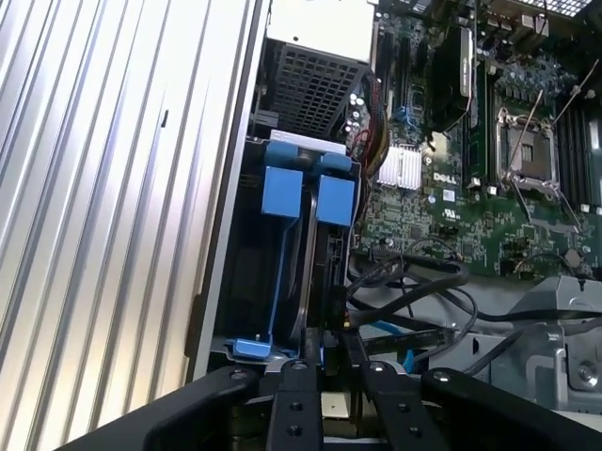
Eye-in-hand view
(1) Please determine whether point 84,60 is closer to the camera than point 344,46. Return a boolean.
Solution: False
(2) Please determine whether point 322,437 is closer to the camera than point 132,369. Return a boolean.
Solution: True
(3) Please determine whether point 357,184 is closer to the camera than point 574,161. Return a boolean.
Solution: True
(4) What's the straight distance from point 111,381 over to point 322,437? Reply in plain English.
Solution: Close to 0.286 m.
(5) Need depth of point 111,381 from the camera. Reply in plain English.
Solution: It's about 0.301 m away.
